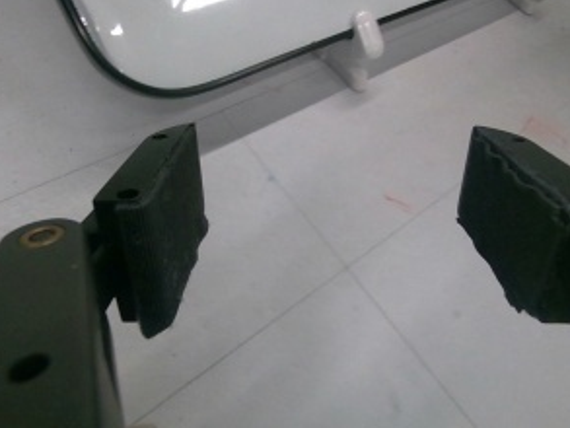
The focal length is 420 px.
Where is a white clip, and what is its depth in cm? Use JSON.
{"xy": [349, 55], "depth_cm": 20.7}
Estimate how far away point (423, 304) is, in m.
0.167
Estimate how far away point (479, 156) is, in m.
0.103
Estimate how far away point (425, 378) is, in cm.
15.2
